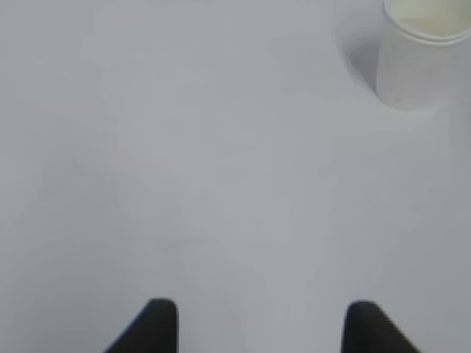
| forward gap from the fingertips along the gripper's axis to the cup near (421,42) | 325mm |
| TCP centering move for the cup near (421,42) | Right 115mm; up 10mm |
